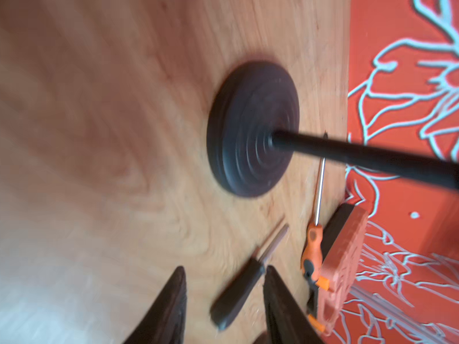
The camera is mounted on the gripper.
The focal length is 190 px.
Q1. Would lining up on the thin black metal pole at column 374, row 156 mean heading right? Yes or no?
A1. Yes

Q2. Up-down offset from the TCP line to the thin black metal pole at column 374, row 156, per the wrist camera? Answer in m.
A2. up 0.040

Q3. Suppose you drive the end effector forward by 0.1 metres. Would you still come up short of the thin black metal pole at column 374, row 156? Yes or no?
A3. No

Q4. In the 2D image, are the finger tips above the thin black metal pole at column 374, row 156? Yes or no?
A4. No

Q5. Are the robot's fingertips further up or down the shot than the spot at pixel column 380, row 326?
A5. Up

